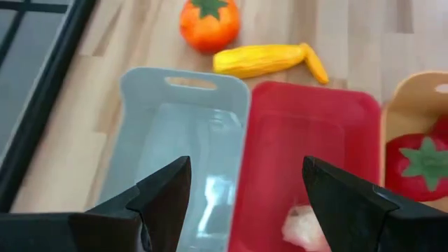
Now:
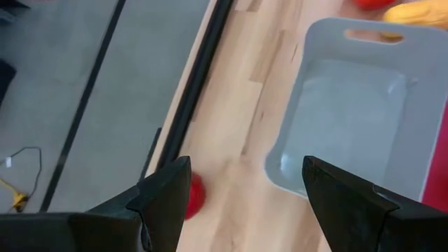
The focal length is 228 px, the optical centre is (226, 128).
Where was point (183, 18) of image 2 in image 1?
hidden
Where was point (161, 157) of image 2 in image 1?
out of view
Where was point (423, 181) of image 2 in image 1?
[227, 239]
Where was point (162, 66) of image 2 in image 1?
hidden
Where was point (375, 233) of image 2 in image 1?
on the gripper
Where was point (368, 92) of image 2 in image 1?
[209, 135]
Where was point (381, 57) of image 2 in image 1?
[212, 100]
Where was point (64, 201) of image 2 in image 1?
out of view
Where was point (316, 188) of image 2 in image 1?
on the gripper
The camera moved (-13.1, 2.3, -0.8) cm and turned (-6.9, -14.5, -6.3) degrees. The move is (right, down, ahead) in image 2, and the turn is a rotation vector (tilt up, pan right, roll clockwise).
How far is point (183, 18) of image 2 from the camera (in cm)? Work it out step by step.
Same point in image 1: hidden, so can't triangulate
Depth ≈ 149.2 cm
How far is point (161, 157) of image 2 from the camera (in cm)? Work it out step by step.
Same point in image 1: out of view, so can't triangulate
Depth ≈ 34.5 cm
